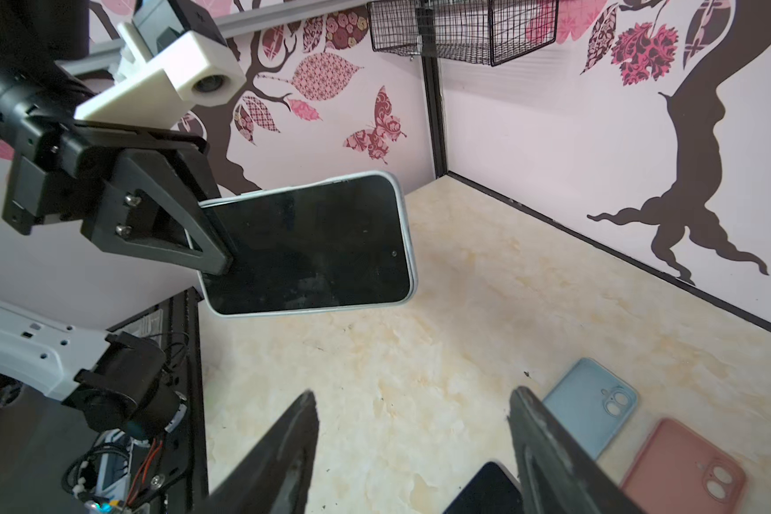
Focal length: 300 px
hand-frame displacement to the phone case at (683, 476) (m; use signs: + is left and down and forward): -0.277, 0.255, 0.113
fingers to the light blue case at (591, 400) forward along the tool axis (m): 0.191
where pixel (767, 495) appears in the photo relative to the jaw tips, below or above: below
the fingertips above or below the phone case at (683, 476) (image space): above
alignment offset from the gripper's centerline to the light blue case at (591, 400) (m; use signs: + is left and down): -0.223, 0.251
